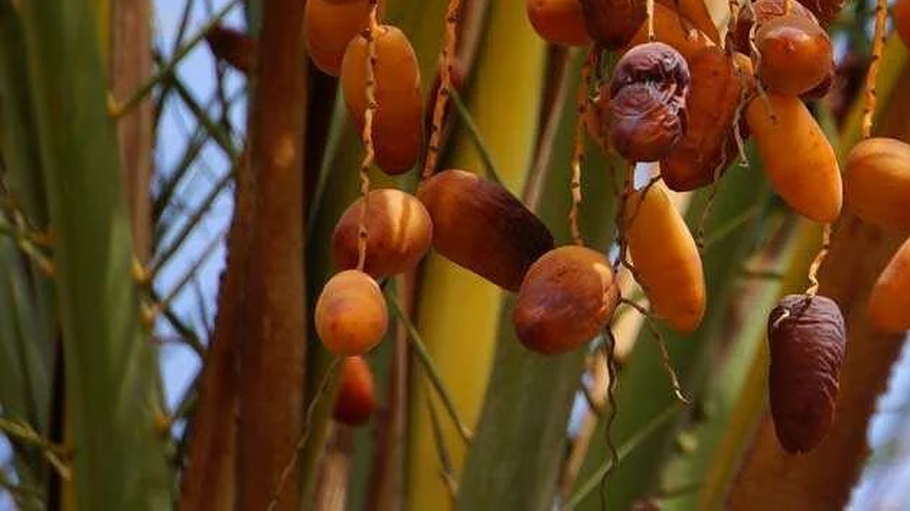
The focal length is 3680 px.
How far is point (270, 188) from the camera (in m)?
1.14
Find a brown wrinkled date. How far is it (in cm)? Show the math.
Pixel: (805, 370)
Edge pixels: (798, 453), (808, 296)
Apparent span = √((808 − 798)² + (453 − 296)²) = 157 px
Physical span ≈ 3.7 cm
Distance = focal length × physical span ÷ apparent span = 3680 × 3.7 ÷ 157 = 86.7 cm
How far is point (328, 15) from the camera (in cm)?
88.3
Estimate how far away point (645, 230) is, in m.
0.85
